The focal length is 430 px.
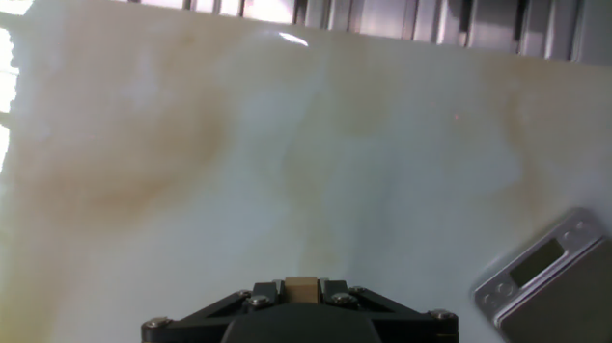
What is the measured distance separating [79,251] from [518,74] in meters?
0.340

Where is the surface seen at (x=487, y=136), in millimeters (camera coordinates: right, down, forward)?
(131, -25, 315)

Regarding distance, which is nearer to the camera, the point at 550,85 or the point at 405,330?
the point at 405,330

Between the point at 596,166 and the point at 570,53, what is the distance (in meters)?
0.084

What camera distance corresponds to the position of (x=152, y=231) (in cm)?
31.6

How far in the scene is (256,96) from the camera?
1.032ft

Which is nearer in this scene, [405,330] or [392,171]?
[405,330]

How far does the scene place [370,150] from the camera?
12.40 inches

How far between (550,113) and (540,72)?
1.19 inches

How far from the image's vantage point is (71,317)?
0.316 metres

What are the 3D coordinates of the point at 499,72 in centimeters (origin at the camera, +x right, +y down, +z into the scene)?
(13.9, -7.1, 31.4)

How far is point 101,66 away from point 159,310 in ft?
0.591

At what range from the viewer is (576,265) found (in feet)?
0.988

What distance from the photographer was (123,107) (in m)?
0.314

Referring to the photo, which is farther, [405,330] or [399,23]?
[399,23]

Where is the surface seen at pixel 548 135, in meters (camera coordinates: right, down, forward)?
(0.175, -0.026, 0.315)

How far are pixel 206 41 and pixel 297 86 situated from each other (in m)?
0.073

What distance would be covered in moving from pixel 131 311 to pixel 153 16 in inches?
8.37

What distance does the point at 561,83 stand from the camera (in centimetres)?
31.4

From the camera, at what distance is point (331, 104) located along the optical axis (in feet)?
1.032

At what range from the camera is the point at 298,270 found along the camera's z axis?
1.036 ft
